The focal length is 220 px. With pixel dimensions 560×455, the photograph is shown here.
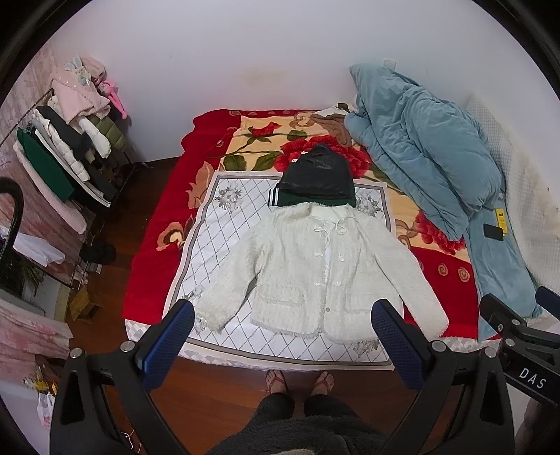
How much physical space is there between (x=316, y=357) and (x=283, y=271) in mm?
327

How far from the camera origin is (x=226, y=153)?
111.2cm

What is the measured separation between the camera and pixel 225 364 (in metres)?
0.656

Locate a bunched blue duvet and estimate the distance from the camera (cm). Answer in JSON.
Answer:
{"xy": [427, 140], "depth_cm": 72.4}

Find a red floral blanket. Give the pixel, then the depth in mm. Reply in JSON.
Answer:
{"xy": [158, 224], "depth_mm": 877}

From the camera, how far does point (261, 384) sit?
3.054ft

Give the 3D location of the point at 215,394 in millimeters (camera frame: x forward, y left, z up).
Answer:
(903, 369, -879)

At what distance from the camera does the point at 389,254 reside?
0.751 m

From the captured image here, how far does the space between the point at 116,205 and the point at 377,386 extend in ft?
8.283

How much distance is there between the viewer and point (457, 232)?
29.60 inches

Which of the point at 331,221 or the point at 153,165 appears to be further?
the point at 153,165

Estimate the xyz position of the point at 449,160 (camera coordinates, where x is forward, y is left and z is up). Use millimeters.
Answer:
(659, -712, 323)

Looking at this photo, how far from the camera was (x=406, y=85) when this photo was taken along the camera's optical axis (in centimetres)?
80.8

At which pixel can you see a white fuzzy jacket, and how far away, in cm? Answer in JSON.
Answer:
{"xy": [315, 270], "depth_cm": 75.8}

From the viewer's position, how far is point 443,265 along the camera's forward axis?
2.382ft

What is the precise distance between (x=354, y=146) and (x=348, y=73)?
21.39 inches

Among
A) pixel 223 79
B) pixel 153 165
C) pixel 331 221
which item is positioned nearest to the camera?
pixel 331 221

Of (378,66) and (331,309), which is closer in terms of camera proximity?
(331,309)

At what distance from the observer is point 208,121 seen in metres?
1.295

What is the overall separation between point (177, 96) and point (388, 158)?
4.956 feet

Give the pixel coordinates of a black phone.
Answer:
[494,232]

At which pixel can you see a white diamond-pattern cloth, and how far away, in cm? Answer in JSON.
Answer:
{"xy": [217, 224], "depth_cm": 87.9}
